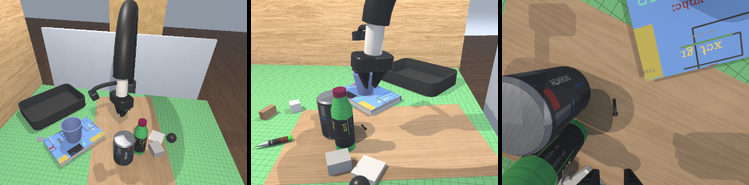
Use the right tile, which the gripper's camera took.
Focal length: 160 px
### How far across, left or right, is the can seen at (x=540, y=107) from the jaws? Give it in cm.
5.8 cm left.

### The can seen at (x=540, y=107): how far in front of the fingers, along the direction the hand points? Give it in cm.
2.6 cm.

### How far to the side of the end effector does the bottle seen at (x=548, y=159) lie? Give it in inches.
2.7 in left.

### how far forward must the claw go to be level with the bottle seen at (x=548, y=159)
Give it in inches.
1.7 in.

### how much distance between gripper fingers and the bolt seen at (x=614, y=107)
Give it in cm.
12.1 cm.

